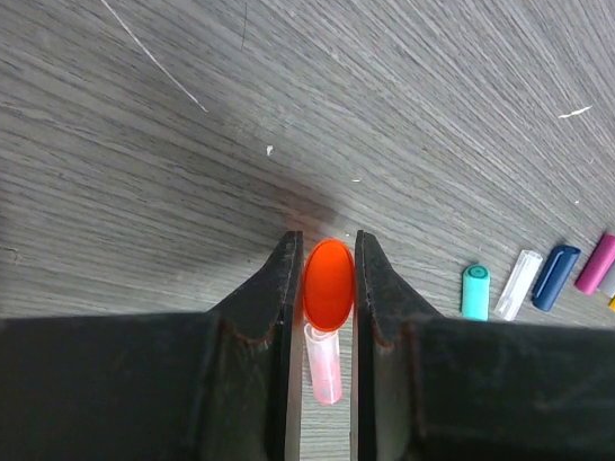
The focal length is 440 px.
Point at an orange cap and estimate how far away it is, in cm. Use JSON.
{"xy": [327, 280], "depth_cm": 12.8}
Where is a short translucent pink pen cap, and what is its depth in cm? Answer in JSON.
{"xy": [322, 343], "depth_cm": 16.9}
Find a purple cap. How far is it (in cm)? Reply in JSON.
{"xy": [609, 246], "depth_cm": 27.9}
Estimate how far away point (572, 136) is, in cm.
22.0
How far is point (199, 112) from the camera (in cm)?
11.9
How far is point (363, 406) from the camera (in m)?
0.07
